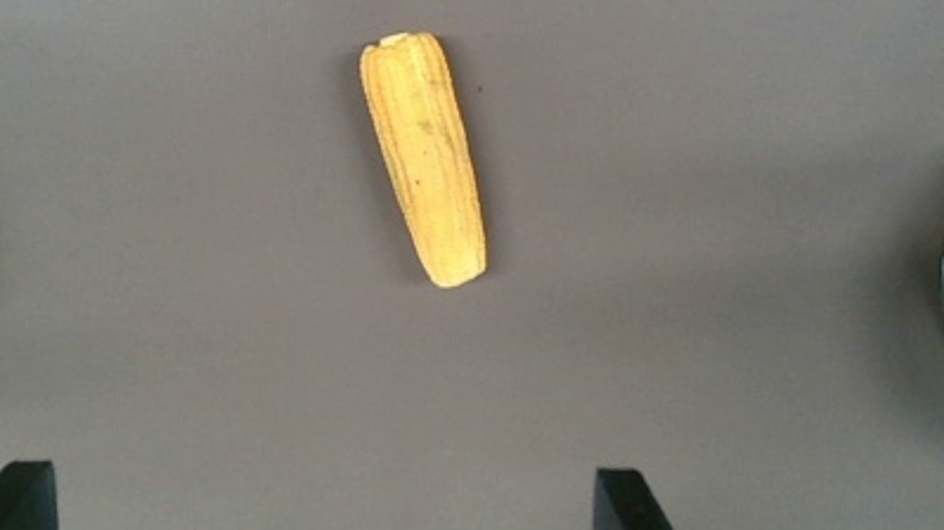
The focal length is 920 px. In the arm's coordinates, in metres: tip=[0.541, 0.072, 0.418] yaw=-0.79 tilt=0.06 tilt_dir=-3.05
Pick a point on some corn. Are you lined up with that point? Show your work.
Corn: at (405, 76)
Going straight down, the gripper lands at: (394, 153)
Offset right in the image ≈ 0.007 m
Offset up in the image ≈ 0.045 m
Image right, in the arm's axes = (cos(yaw), sin(yaw)) = (cos(-0.79), sin(-0.79)) = (0.704, -0.710)
Image up, in the arm's axes = (-sin(yaw), cos(yaw)) = (0.710, 0.704)
Move = offset right × image right + offset up × image up = 0.007 × (0.704, -0.710) + 0.045 × (0.710, 0.704) = (0.037, 0.027) m
New position = tip + move = (0.541, 0.072) + (0.037, 0.027) = (0.578, 0.099) m
Distance to move = √(0.037² + 0.027²) = 0.046 m
Lined up (within 0.02 m)? 0.046 ≥ 0.02, so no
